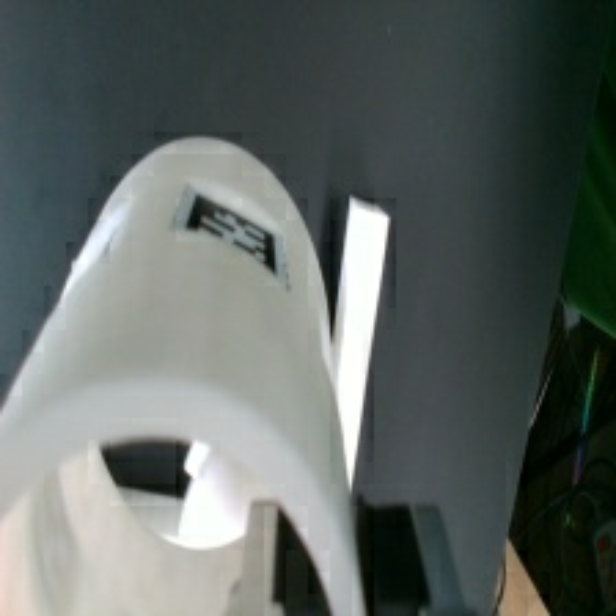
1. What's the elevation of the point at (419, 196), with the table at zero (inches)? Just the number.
0.0
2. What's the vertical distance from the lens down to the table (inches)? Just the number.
12.1
